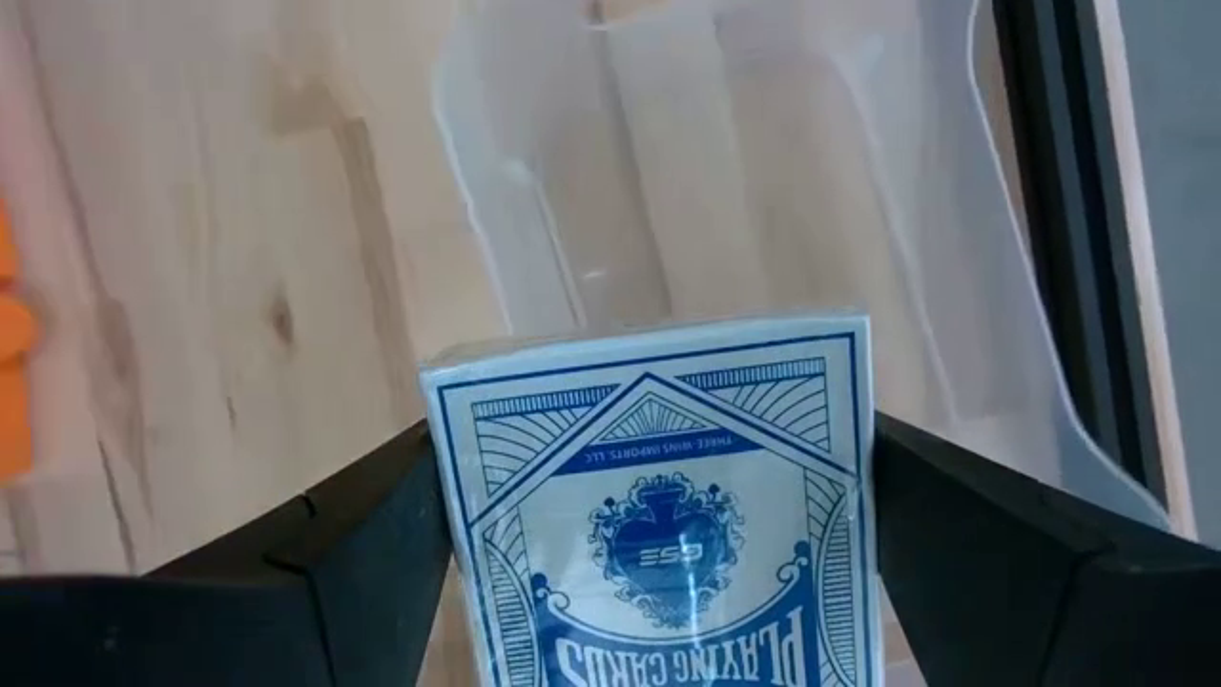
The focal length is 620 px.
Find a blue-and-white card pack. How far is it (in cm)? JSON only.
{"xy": [655, 451], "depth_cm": 9.2}
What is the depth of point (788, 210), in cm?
23.1
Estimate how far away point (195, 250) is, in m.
0.242
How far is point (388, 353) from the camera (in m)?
0.241
